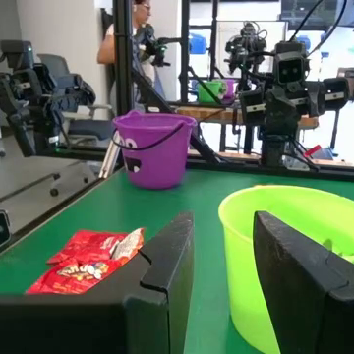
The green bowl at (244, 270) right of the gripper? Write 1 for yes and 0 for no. 1
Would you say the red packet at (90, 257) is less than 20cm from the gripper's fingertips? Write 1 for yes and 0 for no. 0
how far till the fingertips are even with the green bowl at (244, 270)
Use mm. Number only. 121
